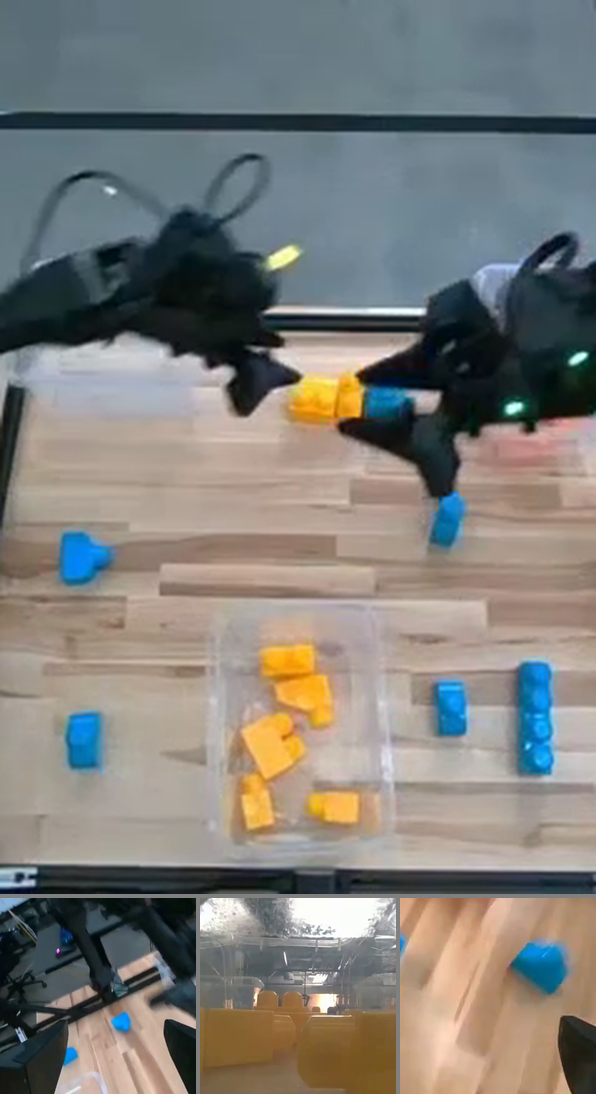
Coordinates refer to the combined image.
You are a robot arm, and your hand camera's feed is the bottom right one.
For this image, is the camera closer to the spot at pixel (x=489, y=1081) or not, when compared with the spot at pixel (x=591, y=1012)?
Yes

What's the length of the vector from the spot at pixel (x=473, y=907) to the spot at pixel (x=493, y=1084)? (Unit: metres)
About 0.230 metres apart.

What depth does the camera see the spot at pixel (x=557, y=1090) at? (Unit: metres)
It's 0.394 metres away.

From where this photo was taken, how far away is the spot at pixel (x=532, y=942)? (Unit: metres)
About 0.419 metres.

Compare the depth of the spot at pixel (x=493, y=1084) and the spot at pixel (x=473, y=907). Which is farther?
I think the spot at pixel (x=473, y=907).

